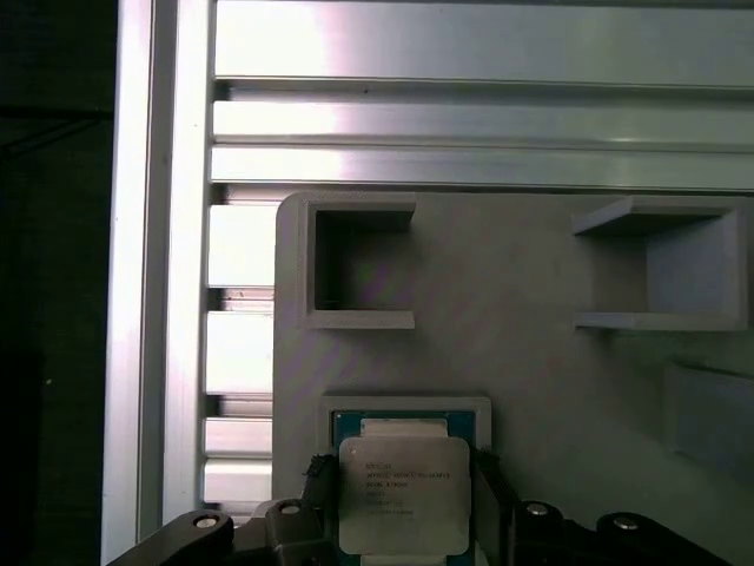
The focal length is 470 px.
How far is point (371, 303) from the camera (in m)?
0.169
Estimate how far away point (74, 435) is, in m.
1.005
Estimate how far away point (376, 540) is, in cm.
14.9
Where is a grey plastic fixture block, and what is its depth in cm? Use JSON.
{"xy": [687, 241], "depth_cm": 14.6}
